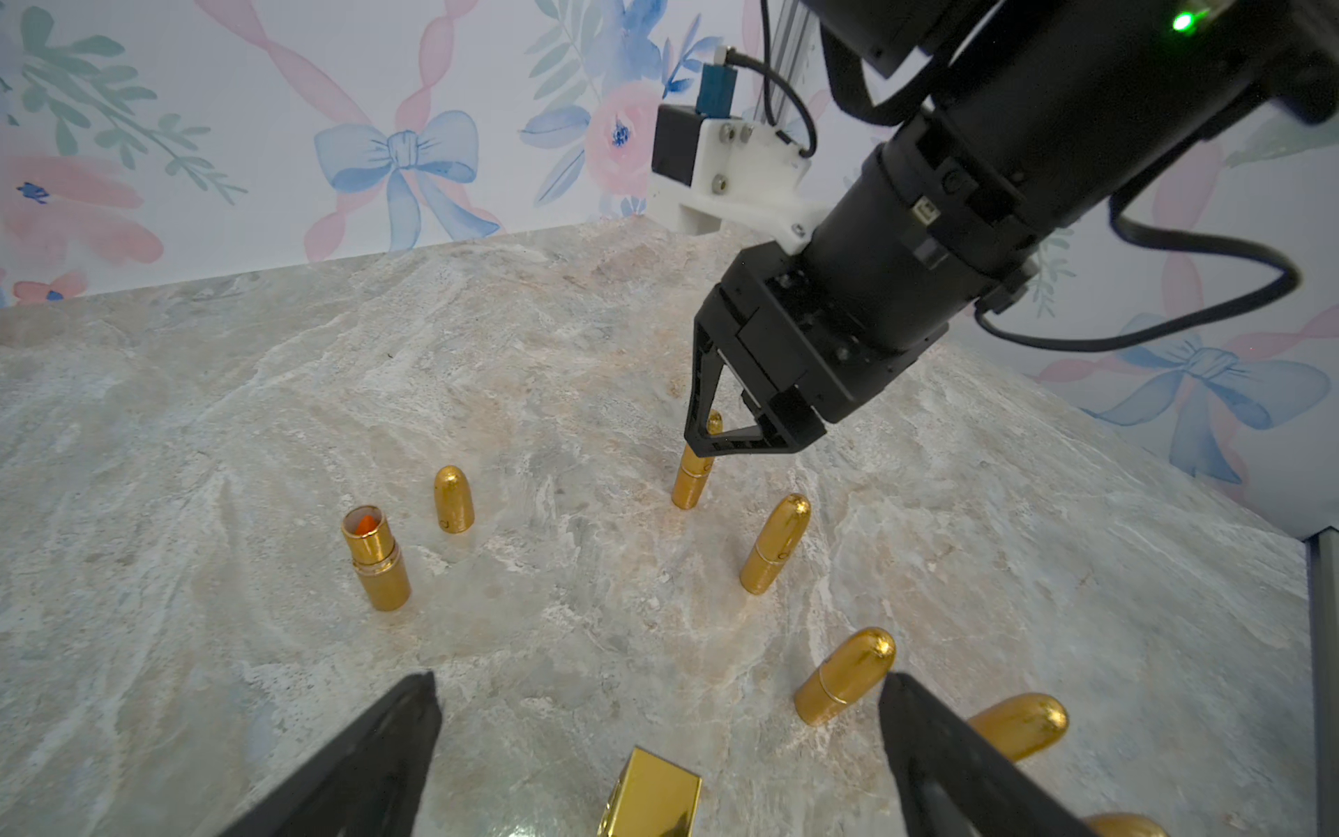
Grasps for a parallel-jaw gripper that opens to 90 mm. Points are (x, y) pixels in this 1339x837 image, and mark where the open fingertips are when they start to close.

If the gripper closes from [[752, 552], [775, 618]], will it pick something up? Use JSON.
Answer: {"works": false, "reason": "misses"}

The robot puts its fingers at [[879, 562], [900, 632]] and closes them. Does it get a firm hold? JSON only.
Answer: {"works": false, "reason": "misses"}

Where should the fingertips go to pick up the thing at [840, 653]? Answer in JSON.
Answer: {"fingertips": [[808, 668], [882, 678]]}

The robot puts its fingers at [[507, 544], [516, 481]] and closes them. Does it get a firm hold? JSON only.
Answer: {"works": false, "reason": "misses"}

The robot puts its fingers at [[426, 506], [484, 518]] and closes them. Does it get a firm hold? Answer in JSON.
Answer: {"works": true}

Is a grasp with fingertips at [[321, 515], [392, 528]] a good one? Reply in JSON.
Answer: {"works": false, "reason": "finger_hits_object"}

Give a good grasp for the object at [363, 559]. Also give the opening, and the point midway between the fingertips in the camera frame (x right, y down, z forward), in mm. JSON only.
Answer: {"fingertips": [[328, 587], [423, 543]], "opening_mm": 41, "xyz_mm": [-132, 61, 220]}

